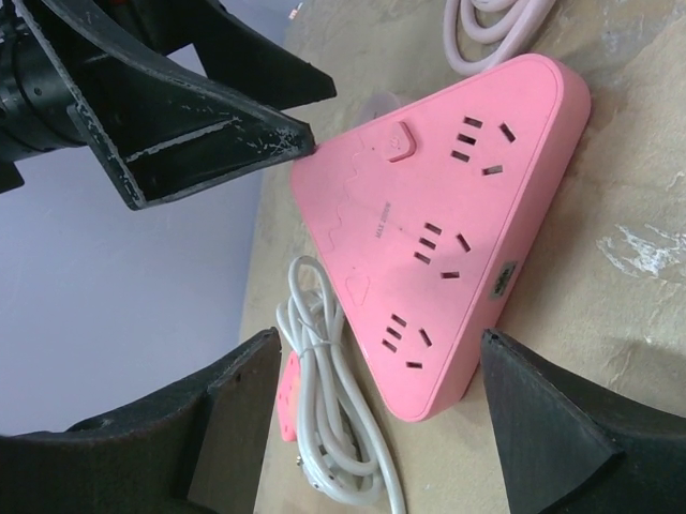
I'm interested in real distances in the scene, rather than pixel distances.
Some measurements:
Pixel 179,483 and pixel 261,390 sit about 0.048 m from each other.
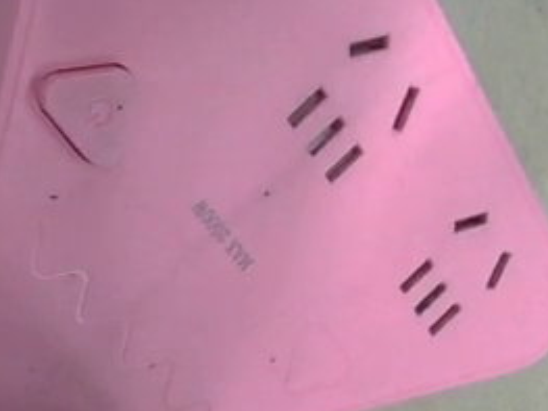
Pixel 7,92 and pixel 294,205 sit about 0.054 m from each other.
